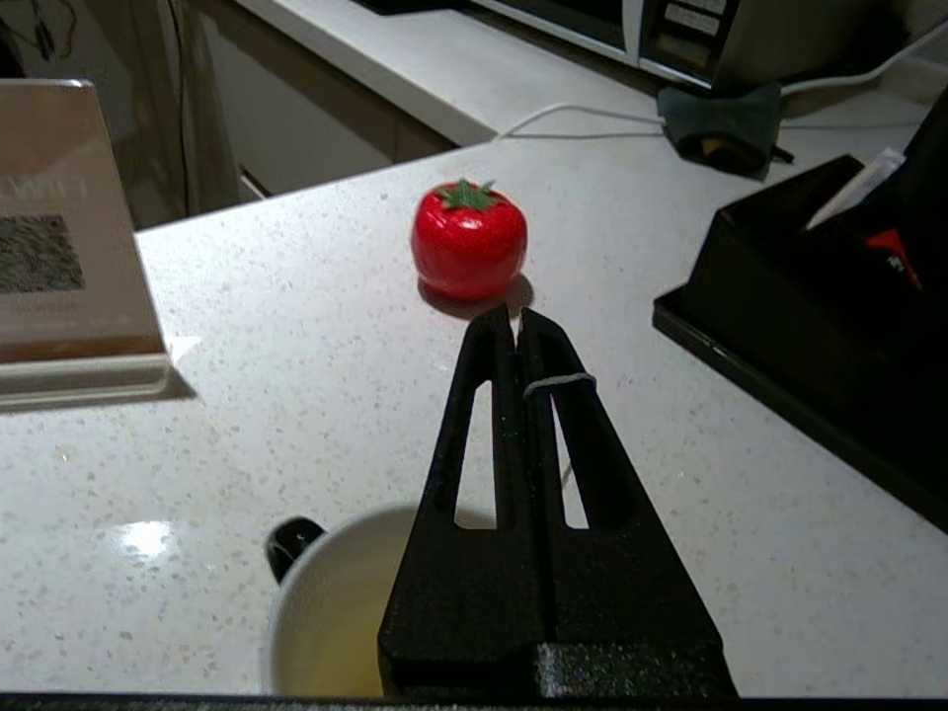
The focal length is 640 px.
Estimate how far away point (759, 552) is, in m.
0.317
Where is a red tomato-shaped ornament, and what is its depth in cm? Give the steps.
Position in the image: (469, 240)
Edge pixels: (462, 298), (475, 184)
Span in the image = √((475 − 462)² + (298 − 184)²) = 115 px
Real span ≈ 7.3 cm
Distance = focal length × real span ÷ span in the image = 640 × 7.3 ÷ 115 = 40.6 cm
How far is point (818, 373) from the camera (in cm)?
35.5
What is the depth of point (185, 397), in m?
0.350
